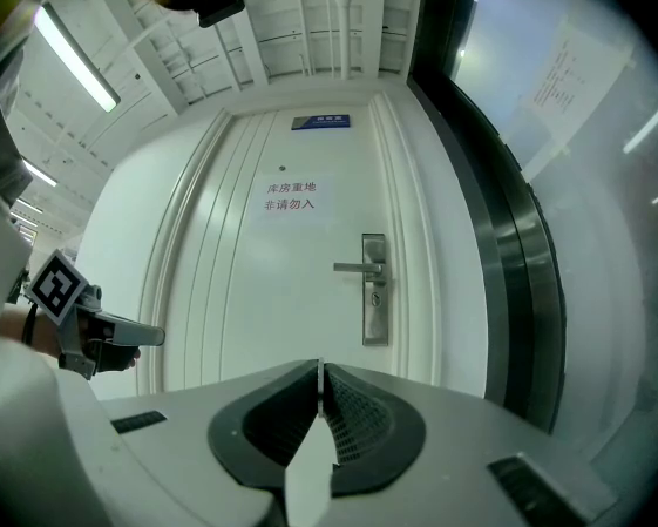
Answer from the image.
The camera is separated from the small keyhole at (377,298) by 49.3 centimetres.
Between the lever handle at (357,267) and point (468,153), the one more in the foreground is the lever handle at (357,267).
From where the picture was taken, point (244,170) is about 71.4 centimetres away.
